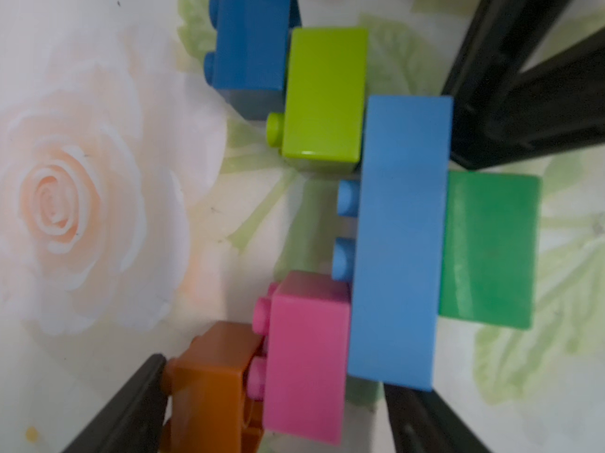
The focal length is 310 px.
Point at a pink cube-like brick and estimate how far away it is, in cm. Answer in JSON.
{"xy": [302, 317], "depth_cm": 8.1}
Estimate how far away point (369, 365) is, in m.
0.08
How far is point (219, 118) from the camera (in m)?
0.12
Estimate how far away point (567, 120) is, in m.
0.07
